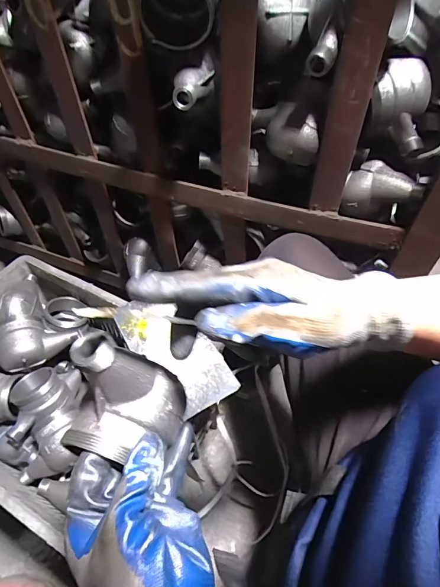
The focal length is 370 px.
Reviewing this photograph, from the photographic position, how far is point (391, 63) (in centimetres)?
40.8

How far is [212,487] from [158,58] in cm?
70.6

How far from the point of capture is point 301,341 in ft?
0.745

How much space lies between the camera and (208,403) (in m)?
0.532

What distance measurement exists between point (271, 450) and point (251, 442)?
0.136 ft

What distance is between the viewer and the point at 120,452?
0.251m

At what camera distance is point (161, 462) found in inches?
9.68

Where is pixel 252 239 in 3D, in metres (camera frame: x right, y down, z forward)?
(0.053, -0.088, 0.601)

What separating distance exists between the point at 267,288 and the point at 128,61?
0.386m

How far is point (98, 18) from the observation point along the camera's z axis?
475 millimetres

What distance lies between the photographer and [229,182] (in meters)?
0.528

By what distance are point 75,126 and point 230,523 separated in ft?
2.395

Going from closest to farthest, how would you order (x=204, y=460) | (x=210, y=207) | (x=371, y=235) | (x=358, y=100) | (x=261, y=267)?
(x=261, y=267), (x=358, y=100), (x=371, y=235), (x=210, y=207), (x=204, y=460)

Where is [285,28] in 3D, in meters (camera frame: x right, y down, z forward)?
(0.069, -0.279, 0.385)

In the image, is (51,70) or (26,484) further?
(26,484)

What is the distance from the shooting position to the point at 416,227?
465 millimetres

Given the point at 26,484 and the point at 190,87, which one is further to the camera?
the point at 26,484

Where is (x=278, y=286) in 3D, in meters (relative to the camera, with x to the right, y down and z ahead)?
(0.037, -0.004, 0.232)

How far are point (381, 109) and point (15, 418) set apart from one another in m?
0.694

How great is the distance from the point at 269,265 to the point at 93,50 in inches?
17.79

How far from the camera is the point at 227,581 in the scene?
1.210ft

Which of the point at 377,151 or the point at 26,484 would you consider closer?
the point at 377,151

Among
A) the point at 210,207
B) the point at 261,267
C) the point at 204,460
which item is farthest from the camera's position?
the point at 204,460
